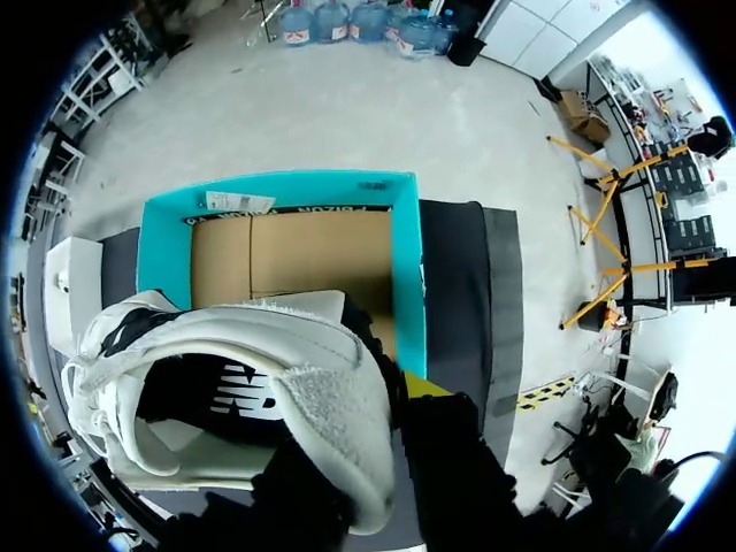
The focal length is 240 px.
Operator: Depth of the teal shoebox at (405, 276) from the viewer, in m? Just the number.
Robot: 0.332
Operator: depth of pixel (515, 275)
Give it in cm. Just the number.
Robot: 46.4
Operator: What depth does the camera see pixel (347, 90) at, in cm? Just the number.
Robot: 120.4
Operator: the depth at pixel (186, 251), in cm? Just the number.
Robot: 33.9
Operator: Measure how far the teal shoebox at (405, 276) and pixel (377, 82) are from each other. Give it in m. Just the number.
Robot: 1.645
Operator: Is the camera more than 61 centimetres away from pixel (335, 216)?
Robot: no
